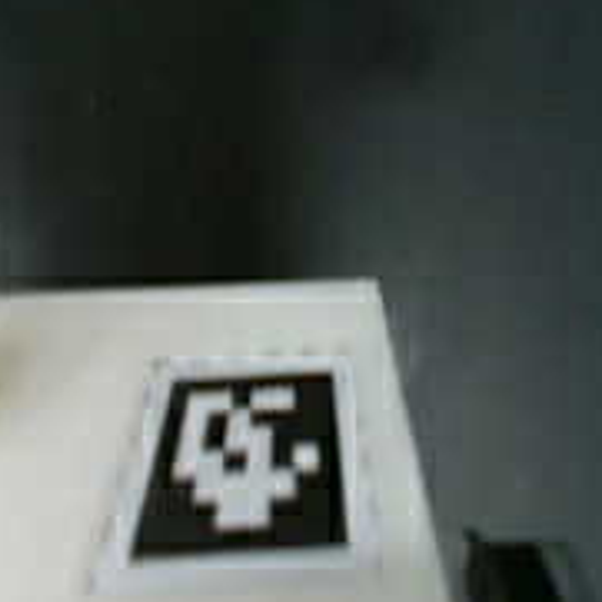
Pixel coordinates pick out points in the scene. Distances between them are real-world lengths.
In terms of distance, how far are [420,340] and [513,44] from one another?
46 mm

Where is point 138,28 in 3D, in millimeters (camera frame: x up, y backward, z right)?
(34, -117, -36)

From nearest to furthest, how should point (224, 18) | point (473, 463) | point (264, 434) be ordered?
point (264, 434), point (224, 18), point (473, 463)

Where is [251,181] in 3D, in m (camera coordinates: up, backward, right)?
(0.016, -0.125, -0.012)

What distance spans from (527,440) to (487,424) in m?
0.012

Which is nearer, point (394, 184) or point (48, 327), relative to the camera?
point (48, 327)

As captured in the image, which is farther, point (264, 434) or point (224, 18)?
point (224, 18)

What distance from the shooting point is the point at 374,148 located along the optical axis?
0.407 feet

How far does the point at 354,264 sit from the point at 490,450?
0.163ft

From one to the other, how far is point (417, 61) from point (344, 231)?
28 millimetres

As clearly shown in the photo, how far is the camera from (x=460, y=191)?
12.7 cm

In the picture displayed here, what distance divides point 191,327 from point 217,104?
0.172 ft

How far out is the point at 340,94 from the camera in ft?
0.397

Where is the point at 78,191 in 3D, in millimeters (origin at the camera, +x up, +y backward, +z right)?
(15, -125, -53)

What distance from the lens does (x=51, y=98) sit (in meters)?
0.120

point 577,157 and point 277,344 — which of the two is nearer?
point 277,344

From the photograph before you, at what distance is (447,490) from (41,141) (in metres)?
0.116

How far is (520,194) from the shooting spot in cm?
12.7

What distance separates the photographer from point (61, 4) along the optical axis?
11.6 centimetres

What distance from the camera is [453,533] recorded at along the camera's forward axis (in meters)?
0.151

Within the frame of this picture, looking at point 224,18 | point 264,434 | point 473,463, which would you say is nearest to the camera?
point 264,434

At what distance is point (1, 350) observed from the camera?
0.230 feet

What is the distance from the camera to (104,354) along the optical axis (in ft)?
0.237
